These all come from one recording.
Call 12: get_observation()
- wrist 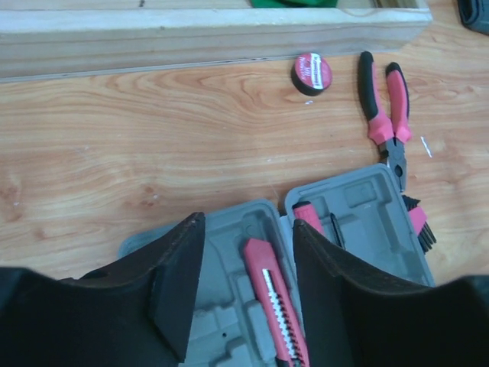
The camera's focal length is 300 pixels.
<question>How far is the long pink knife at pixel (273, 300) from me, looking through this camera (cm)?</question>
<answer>22.7 centimeters</answer>
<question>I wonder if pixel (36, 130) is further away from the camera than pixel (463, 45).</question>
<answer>Nope</answer>
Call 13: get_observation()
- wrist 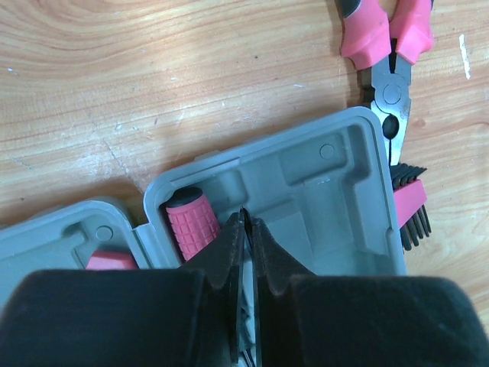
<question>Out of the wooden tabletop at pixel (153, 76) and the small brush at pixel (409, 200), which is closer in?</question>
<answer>The wooden tabletop</answer>
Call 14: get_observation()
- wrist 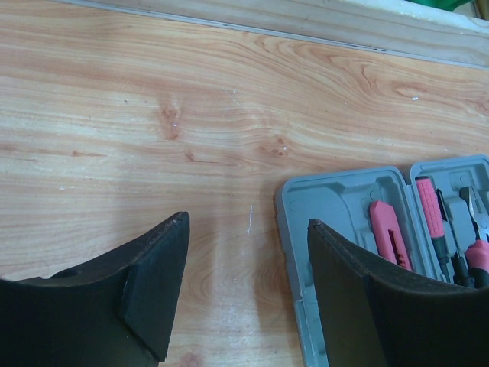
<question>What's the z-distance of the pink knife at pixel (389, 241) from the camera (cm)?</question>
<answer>25.0 centimeters</answer>
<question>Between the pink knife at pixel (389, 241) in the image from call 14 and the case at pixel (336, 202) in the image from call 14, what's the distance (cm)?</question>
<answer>5.5 centimeters</answer>
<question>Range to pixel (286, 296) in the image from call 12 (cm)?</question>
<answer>23.1 centimeters</answer>
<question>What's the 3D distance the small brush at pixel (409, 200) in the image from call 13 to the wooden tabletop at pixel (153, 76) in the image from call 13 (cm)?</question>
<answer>16.4 centimeters</answer>
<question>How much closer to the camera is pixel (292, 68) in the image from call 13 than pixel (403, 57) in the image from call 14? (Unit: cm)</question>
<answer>17.4 centimeters</answer>
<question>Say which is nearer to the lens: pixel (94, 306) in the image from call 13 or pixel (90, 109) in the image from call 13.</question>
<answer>Pixel (94, 306) in the image from call 13</answer>
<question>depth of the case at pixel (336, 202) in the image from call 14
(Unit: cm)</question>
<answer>25.3 centimeters</answer>
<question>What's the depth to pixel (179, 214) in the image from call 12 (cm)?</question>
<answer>23.7 centimeters</answer>
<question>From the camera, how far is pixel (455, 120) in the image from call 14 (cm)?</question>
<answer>33.9 centimeters</answer>
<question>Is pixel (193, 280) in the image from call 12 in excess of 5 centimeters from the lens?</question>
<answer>Yep</answer>
